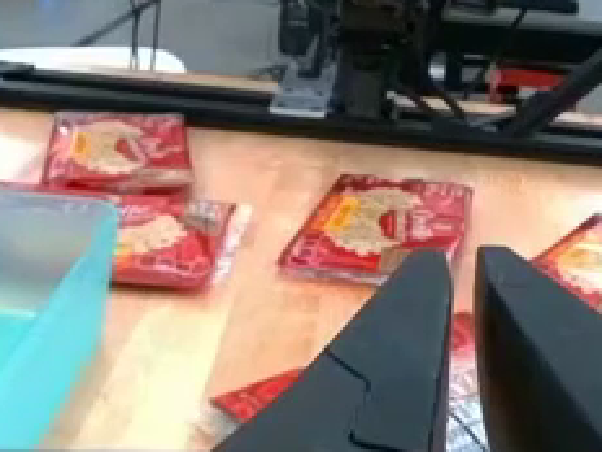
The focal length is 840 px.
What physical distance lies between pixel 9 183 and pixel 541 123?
44.3 centimetres

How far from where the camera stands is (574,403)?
6.7cm

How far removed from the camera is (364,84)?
0.757m

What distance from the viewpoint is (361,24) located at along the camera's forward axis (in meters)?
0.727

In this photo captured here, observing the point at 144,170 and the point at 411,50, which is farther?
the point at 411,50

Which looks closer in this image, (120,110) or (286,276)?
(286,276)

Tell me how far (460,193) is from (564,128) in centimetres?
21.5

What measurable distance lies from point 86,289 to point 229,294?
0.116 meters

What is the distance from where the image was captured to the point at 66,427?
38.5cm

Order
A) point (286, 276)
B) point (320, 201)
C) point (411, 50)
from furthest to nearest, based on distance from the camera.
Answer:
point (411, 50) > point (320, 201) > point (286, 276)

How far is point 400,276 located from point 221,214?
0.481 m

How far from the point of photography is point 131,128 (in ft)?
2.326

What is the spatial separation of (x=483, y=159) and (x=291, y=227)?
23.5 cm

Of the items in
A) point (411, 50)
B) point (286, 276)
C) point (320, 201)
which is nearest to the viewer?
point (286, 276)

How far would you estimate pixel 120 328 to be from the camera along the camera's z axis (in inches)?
18.07

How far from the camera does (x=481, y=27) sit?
1040 millimetres

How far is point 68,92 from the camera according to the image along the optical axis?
0.779 metres

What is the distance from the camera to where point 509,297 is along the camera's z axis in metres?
0.088

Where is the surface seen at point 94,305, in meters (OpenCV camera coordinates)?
(-0.097, 0.037, 0.416)

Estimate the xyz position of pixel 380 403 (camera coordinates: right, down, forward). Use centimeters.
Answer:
(0.6, 1.4, 6.7)

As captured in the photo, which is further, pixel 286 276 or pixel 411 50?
pixel 411 50

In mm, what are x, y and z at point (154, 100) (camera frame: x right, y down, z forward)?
(-133, -117, 783)

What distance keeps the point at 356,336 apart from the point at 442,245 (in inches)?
18.44
